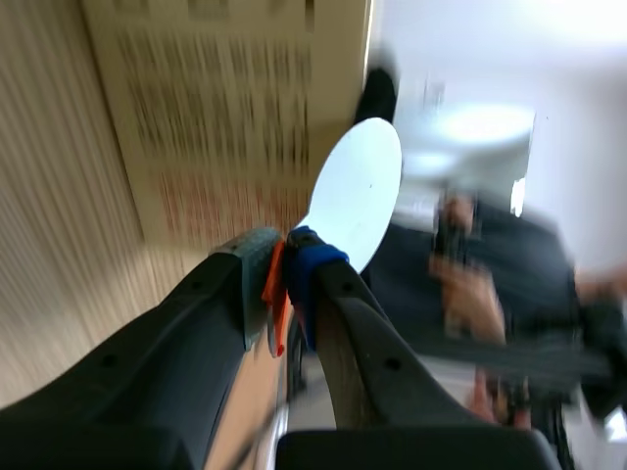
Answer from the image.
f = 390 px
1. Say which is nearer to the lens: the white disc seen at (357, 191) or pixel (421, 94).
The white disc seen at (357, 191).
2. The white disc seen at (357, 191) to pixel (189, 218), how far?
0.3 ft.
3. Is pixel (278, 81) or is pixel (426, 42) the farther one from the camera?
Pixel (426, 42).
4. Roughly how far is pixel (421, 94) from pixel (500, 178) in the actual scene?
2.7 ft.
